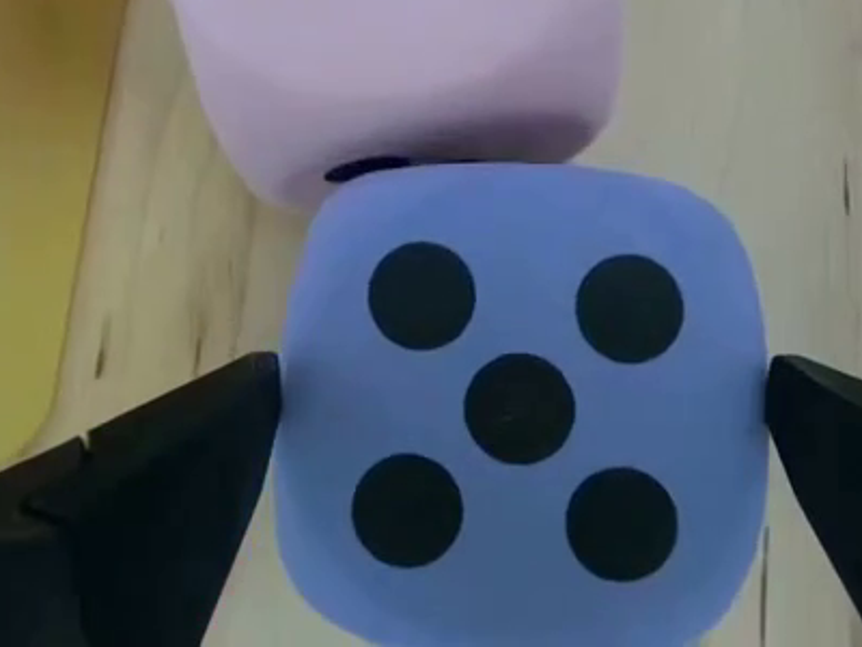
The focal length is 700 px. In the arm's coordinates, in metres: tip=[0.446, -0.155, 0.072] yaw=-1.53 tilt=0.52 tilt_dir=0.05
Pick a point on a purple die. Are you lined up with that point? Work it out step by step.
Purple die: at (522, 413)
Going straight down, the gripper lands at: (530, 378)
Gap right in the picture ~ -0.001 m
Gap up in the picture ~ -0.006 m
Picture right, in the arm's axes = (cos(yaw), sin(yaw)) = (cos(-1.53), sin(-1.53)) = (0.041, -0.999)
Picture up, in the arm's axes = (-sin(yaw), cos(yaw)) = (0.999, 0.041)
Move = gap right * picture right + gap up * picture up = -0.001 * (0.041, -0.999) + (-0.006) * (0.999, 0.041) = (-0.006, 0.001) m
Goal = tip + move = (0.446, -0.155) + (-0.006, 0.001) = (0.440, -0.154) m
Distance to move = sqrt((-0.006)**2 + 0.001**2) = 0.006 m
Lined up (within 0.02 m)? 0.006 < 0.02, so yes
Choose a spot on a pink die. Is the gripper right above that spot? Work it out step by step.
Pink die: at (384, 1)
Going straight down, the gripper lands at: (530, 378)
Gap right in the picture ~ -0.024 m
Gap up in the picture ~ 0.062 m
Picture right, in the arm's axes = (cos(yaw), sin(yaw)) = (cos(-1.53), sin(-1.53)) = (0.041, -0.999)
Picture up, in the arm's axes = (-sin(yaw), cos(yaw)) = (0.999, 0.041)
Move = gap right * picture right + gap up * picture up = -0.024 * (0.041, -0.999) + 0.062 * (0.999, 0.041) = (0.061, 0.027) m
Goal = tip + move = (0.446, -0.155) + (0.061, 0.027) = (0.507, -0.128) m
Distance to move = sqrt(0.061**2 + 0.027**2) = 0.067 m
Lined up (within 0.02 m)? 0.067 >= 0.02, so no
